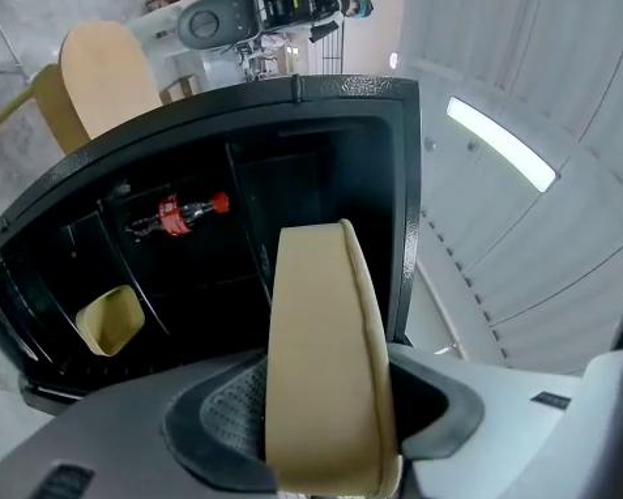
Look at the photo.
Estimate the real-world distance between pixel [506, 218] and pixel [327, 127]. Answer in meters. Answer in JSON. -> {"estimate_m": 2.18}
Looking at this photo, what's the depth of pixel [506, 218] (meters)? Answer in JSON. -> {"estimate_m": 1.35}
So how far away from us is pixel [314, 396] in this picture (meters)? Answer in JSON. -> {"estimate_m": 0.06}
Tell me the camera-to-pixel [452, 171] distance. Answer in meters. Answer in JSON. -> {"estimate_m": 1.91}
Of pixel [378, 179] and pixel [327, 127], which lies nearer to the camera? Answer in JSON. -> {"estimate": "pixel [327, 127]"}
